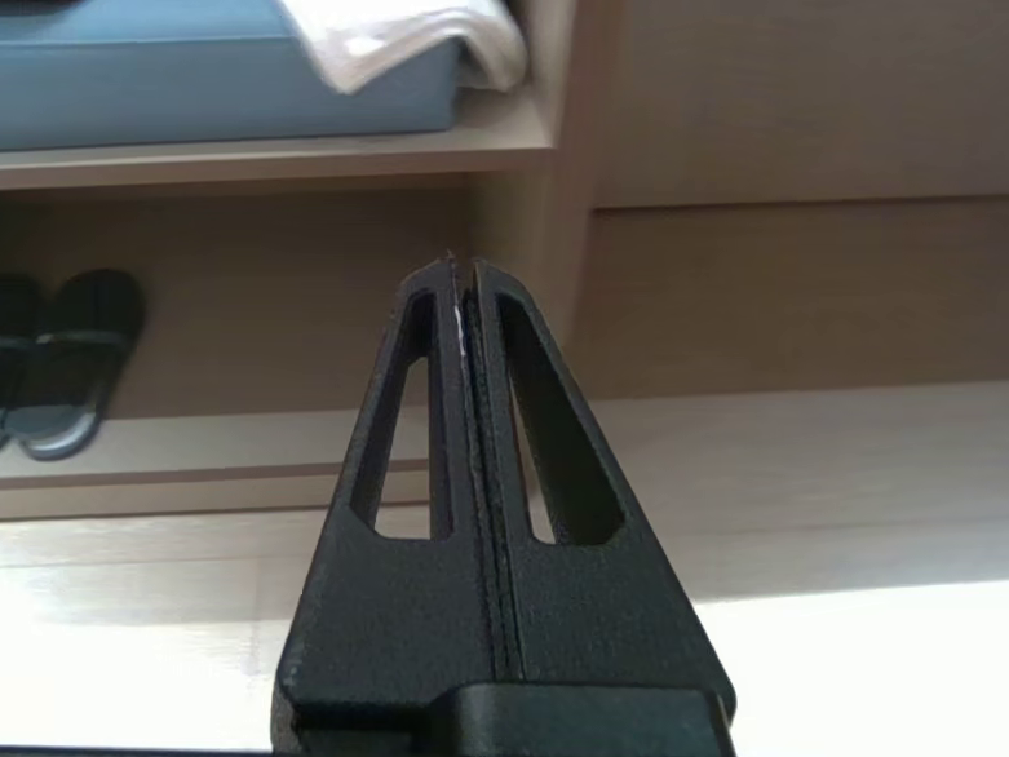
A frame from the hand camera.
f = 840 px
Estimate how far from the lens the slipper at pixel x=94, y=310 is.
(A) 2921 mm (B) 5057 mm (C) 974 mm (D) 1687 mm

C

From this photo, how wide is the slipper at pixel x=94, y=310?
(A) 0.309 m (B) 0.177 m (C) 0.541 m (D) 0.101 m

D

